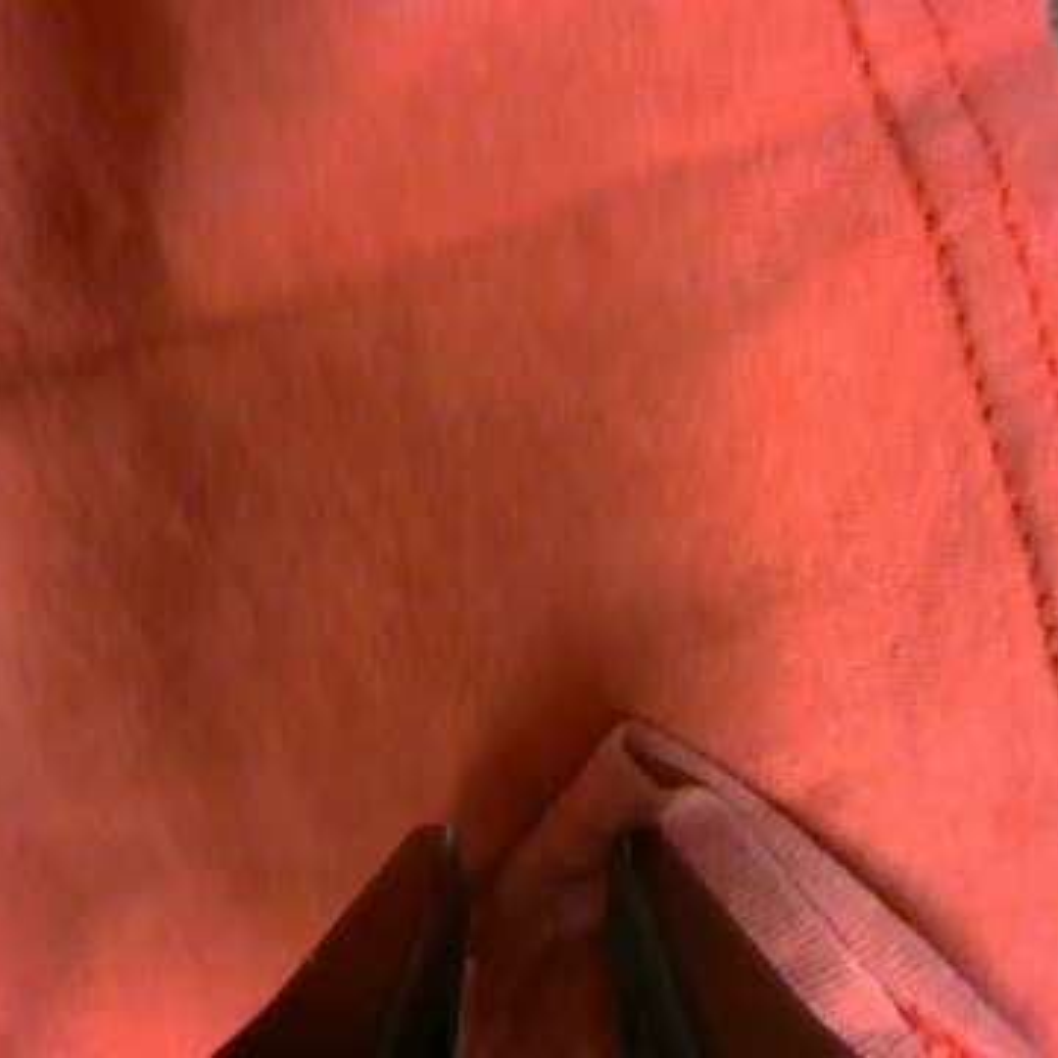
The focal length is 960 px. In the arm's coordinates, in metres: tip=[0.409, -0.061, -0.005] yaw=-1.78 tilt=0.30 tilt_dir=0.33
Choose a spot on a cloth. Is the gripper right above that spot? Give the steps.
Cloth: pixel (310, 398)
Spot straight below the gripper: (532, 869)
Offset right in the picture ≈ -0.023 m
Offset up in the picture ≈ 0.047 m
Picture right, in the arm's axes = (cos(yaw), sin(yaw)) = (cos(-1.78), sin(-1.78)) = (-0.208, -0.978)
Picture up, in the arm's axes = (-sin(yaw), cos(yaw)) = (0.978, -0.208)
Move = offset right × picture right + offset up × picture up = -0.023 × (-0.208, -0.978) + 0.047 × (0.978, -0.208) = (0.051, 0.013) m
New position = tip + move = (0.409, -0.061) + (0.051, 0.013) = (0.460, -0.048) m
Length of the move = √(0.051² + 0.013²) = 0.053 m
Lined up (within 0.02 m)? 0.053 ≥ 0.02, so no
